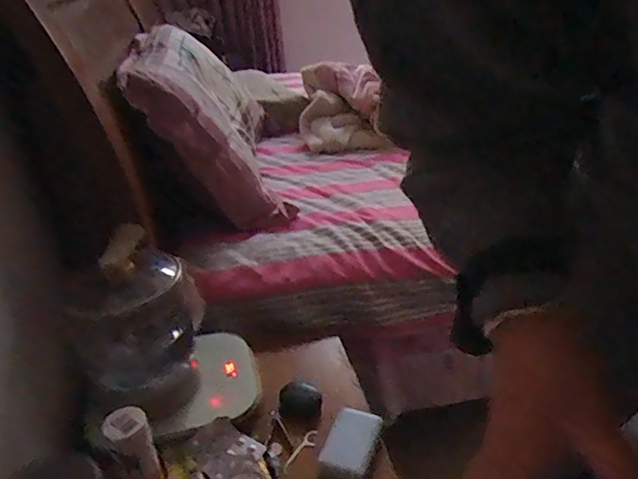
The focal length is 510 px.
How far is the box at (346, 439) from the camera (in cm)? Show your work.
Edges: (349, 407), (349, 478)
True size ≈ 9.3 cm
Size in pixels = 478 − 407 = 71 px
Distance from the camera = focal length × true size / size in pixels = 510 × 9.3 / 71 = 66.8 cm
